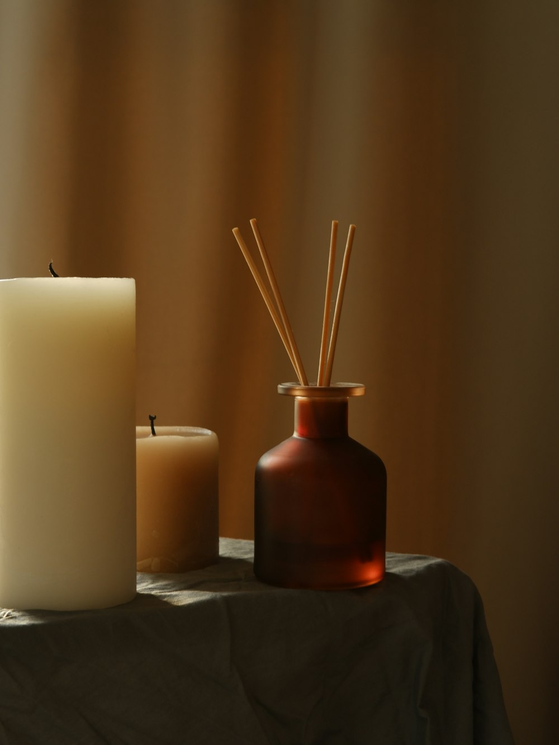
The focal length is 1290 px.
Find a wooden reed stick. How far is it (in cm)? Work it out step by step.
Location: (280, 304)
Edges: (254, 217), (306, 384)
Span in the image = √((306 - 254)² + (384 - 217)²) = 175 px
Actual span ≈ 8.8 cm
Distance = focal length · actual span / span in the image = 1290 · 8.8 / 175 = 64.9 cm
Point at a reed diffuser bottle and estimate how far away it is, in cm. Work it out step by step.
Location: (317, 467)
Edges: (326, 586), (335, 219)
Span in the image = √((335 - 326)² + (586 - 219)²) = 367 px
Actual span ≈ 17.7 cm
Distance = focal length · actual span / span in the image = 1290 · 17.7 / 367 = 62.2 cm
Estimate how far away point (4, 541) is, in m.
0.583
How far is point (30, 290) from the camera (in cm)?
58.0
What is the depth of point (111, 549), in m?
0.590
